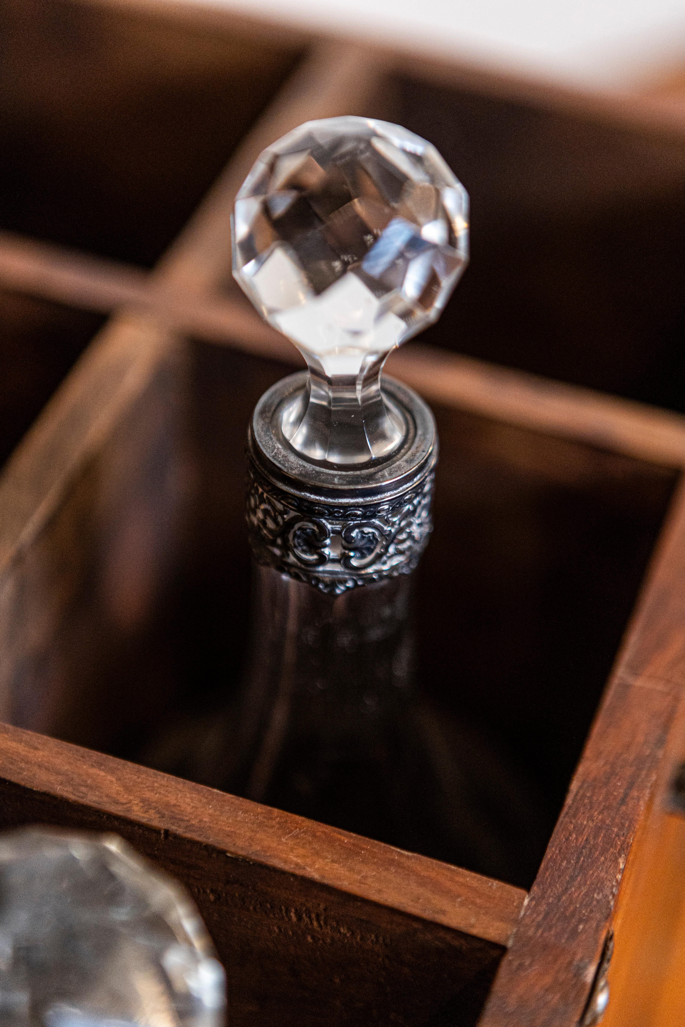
(1) Would a ruler show the faceted crystal stopper at <349, 268> as wider than 20 mm?
Solution: Yes.
(2) Edge to edge, how wide is the tarnished metal band at <343, 516>? Reply in plain English.
Solution: About 36 mm, judging by the image.
(3) depth from camera for the faceted crystal stopper at <349, 268>
Reply in plain English.
Solution: Roughly 267 mm from the viewpoint.
(4) Quick one: depth of the tarnished metal band at <343, 516>? Reply in plain English.
Solution: Close to 289 mm.
